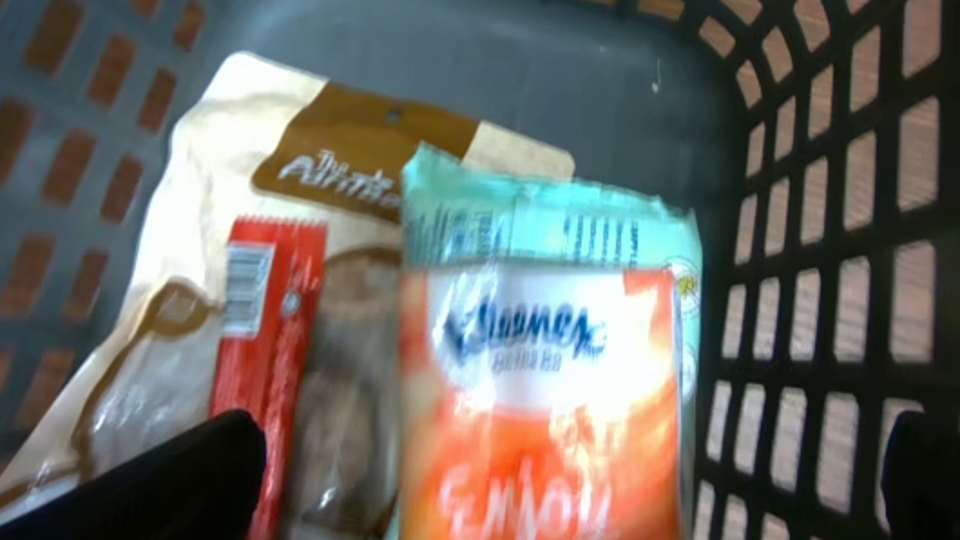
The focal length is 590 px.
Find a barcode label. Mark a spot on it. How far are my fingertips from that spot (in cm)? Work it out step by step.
Where the fingertips would meet: at (560, 444), depth ≈ 9.5 cm
Barcode label: at (247, 258), depth ≈ 21.0 cm
Ahead = object depth - fingertip depth = 21.0 - 9.5 = 11.5 cm
Right of the fingertips ≈ -11.3 cm
Down from the fingertips ≈ -2.6 cm
Distance = √(ahead² + right² + down²) = √(11.5² + (-11.3)² + (-2.6)²) = 16.3 cm
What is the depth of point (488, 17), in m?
0.265
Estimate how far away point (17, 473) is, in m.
0.193
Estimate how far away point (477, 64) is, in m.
0.263
